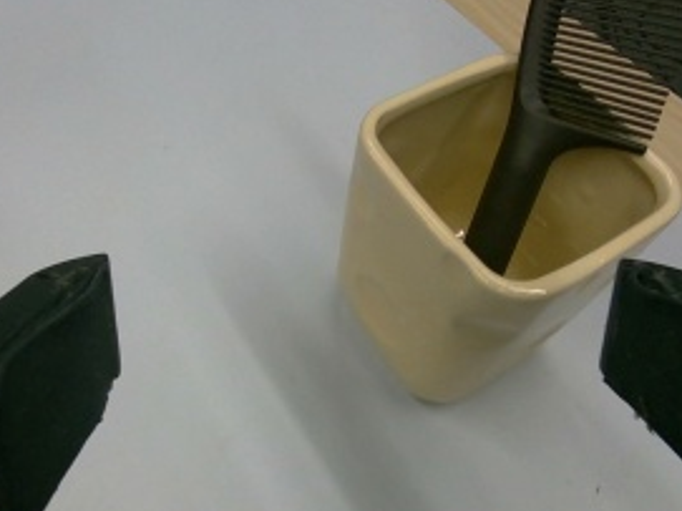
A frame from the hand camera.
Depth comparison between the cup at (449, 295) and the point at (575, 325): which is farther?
the point at (575, 325)
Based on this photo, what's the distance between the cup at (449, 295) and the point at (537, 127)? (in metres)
0.066 metres
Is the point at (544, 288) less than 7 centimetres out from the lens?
no
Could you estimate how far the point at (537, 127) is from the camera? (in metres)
0.183 metres
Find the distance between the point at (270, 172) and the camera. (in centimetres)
30.1 centimetres
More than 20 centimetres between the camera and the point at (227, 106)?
yes
